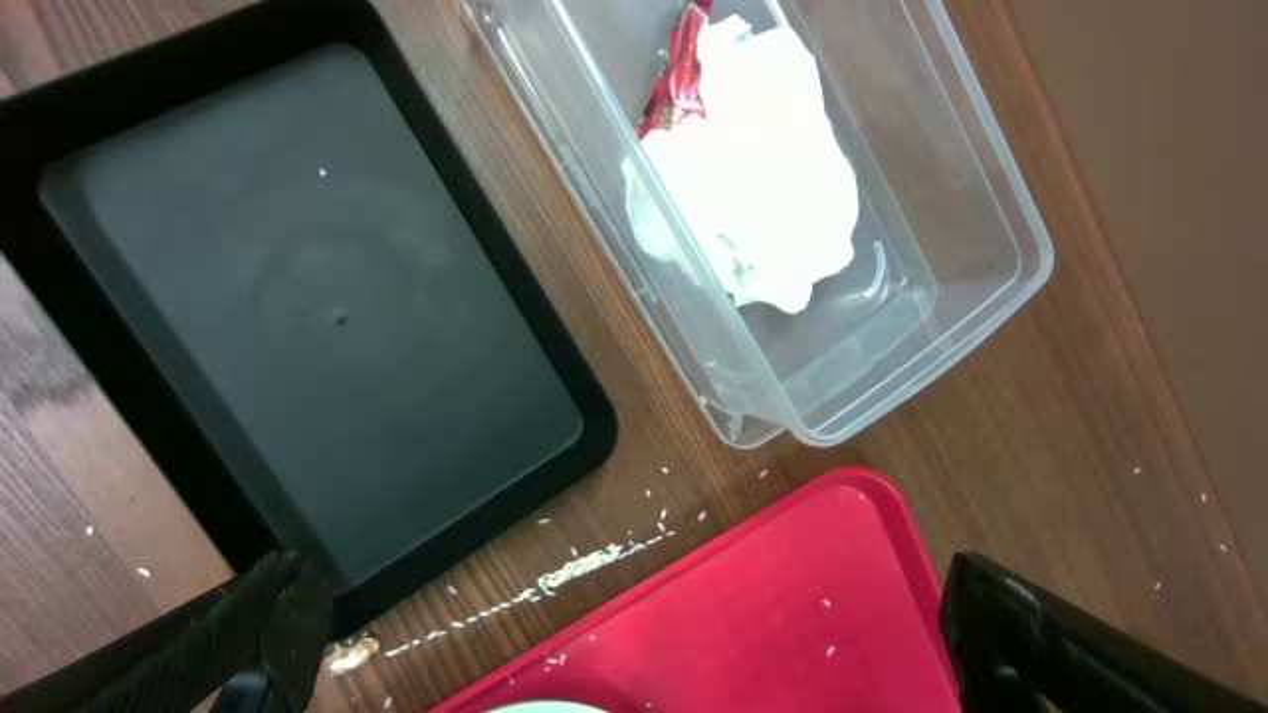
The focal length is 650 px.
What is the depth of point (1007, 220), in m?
0.349
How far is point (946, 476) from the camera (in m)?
0.448
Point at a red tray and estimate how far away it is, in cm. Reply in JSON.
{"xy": [785, 620], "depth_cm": 40.5}
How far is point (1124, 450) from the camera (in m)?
0.498
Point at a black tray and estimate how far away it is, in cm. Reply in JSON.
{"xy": [337, 365], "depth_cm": 33.1}
